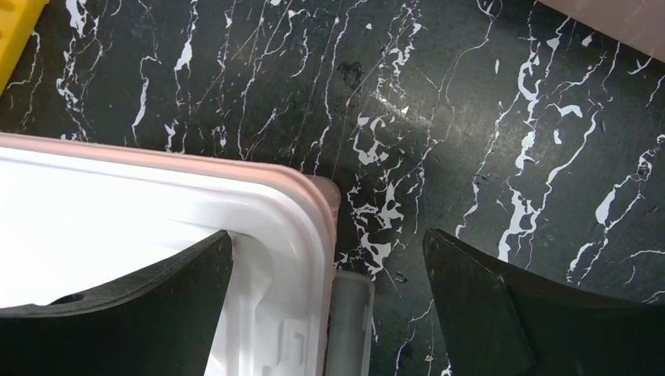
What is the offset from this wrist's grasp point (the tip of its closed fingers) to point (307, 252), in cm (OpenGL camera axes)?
(-0.9, -0.8, -0.3)

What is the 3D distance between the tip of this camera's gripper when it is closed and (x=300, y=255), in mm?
16

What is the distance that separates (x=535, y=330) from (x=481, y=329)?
0.03 m

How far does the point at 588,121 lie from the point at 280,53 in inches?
9.61

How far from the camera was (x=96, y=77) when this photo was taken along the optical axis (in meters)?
0.34

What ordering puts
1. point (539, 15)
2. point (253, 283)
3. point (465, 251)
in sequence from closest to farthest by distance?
point (465, 251) → point (253, 283) → point (539, 15)

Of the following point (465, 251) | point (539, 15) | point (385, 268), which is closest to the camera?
point (465, 251)

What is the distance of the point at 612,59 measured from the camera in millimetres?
235

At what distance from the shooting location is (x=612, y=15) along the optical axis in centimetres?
21.7

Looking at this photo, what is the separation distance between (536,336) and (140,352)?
0.282 feet

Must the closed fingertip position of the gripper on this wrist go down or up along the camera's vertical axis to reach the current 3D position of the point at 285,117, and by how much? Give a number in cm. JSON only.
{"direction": "up", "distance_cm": 8.3}

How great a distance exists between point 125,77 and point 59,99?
0.09 meters

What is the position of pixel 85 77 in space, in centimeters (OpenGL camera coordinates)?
(-24.9, 11.4, -33.8)

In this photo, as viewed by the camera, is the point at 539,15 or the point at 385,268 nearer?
the point at 539,15

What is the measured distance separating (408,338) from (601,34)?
279 mm

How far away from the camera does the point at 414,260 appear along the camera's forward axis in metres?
0.29

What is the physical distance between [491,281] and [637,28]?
0.24 m

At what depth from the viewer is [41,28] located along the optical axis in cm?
33.9

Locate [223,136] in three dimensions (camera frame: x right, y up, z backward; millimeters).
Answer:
(-101, 51, -314)

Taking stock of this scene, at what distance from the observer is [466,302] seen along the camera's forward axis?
0.10m

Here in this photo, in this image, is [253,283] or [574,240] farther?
[574,240]

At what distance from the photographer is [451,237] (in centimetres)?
12.8

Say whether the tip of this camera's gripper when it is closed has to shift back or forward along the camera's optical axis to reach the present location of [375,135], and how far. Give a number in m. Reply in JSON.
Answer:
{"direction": "forward", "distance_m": 0.133}

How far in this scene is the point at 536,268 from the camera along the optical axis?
0.887ft

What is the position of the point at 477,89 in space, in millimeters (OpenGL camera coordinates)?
(111, 78, -258)

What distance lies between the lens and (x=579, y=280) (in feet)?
0.87

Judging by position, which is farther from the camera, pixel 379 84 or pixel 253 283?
pixel 379 84
